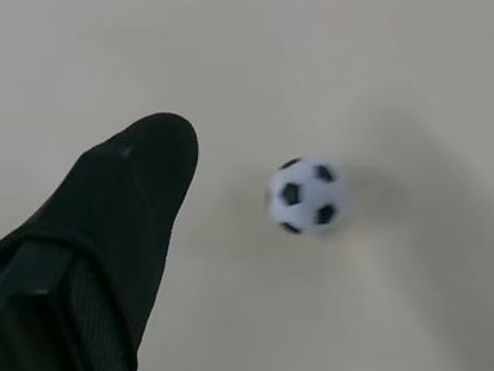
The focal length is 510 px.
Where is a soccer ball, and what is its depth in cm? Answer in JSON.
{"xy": [307, 189], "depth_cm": 14.4}
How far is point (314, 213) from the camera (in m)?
0.140
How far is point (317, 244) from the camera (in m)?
0.136
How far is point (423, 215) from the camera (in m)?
0.140
